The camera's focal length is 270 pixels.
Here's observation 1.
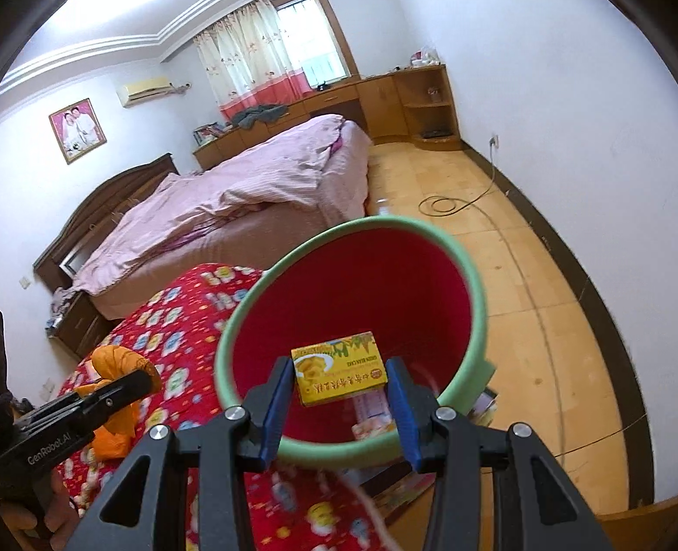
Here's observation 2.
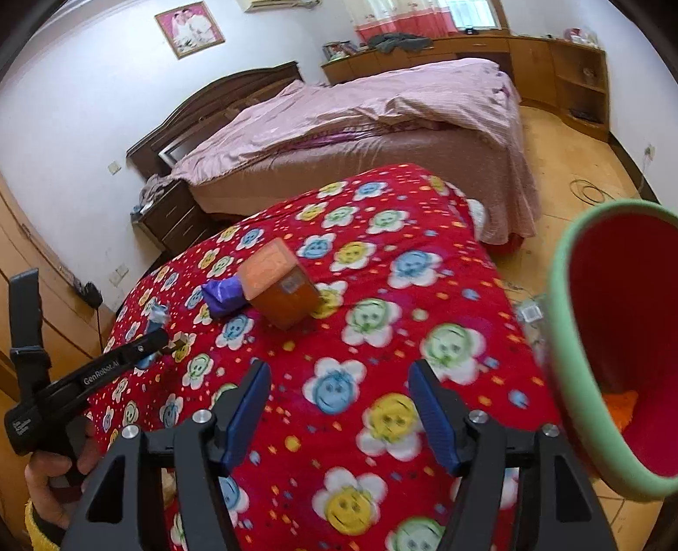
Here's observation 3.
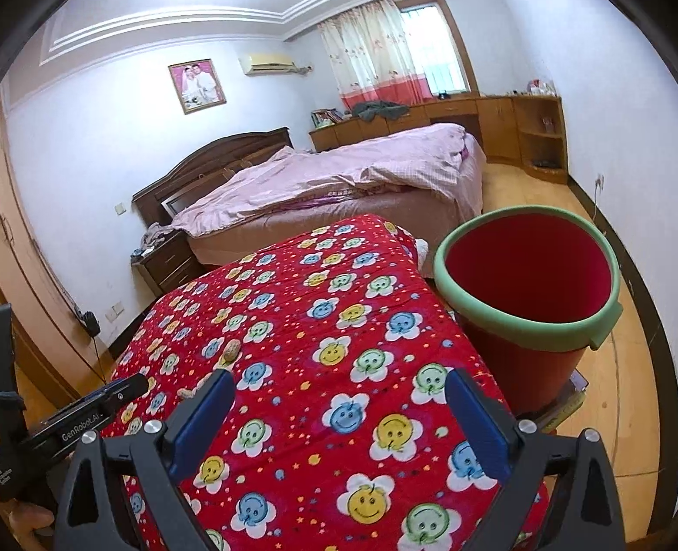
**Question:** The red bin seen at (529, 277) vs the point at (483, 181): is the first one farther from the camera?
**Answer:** Nope.

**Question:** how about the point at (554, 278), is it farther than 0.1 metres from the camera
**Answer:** Yep.

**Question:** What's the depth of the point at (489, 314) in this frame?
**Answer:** 0.21 metres.

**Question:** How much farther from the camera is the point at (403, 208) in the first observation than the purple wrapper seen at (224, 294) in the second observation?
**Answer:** 1.27 metres.

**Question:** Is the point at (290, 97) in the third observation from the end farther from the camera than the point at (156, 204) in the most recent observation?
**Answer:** Yep.

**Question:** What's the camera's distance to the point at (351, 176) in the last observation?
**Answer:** 1.03 metres.

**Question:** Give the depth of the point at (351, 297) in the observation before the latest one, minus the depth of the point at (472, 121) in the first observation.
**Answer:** -1.28 metres.

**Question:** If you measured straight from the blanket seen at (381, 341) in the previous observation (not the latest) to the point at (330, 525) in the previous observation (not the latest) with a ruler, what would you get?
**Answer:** 0.12 metres.

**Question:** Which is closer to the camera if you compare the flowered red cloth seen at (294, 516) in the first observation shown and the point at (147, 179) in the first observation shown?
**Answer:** The flowered red cloth seen at (294, 516) in the first observation shown.

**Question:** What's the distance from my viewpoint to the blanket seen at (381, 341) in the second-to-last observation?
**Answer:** 0.16 metres.

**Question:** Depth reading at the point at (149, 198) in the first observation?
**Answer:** 2.10 metres.

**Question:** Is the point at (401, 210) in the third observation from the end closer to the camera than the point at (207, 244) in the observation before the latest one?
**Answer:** Nope.

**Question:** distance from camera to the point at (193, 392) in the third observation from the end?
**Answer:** 0.21 metres.

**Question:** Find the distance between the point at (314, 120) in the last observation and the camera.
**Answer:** 3.50 metres.

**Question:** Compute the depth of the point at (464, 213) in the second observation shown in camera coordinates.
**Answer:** 0.35 metres.

